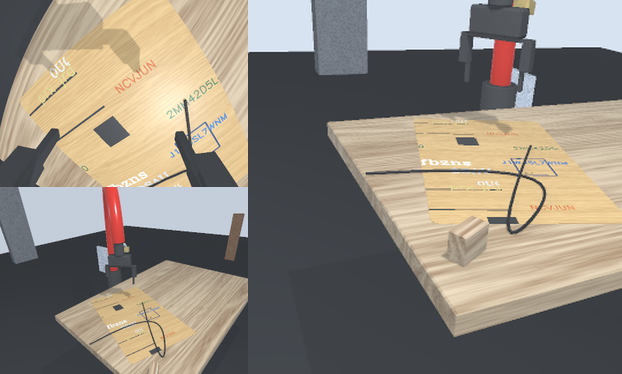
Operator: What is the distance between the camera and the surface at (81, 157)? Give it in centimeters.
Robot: 25.6cm.
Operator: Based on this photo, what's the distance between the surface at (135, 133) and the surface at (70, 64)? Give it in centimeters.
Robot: 13.1cm.
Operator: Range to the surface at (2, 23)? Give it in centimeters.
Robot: 76.3cm.
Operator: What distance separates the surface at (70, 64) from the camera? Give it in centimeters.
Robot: 21.0cm.
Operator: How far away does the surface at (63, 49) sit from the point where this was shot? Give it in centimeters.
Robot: 20.5cm.
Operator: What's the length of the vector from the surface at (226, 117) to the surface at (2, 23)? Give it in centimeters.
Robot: 113.2cm.
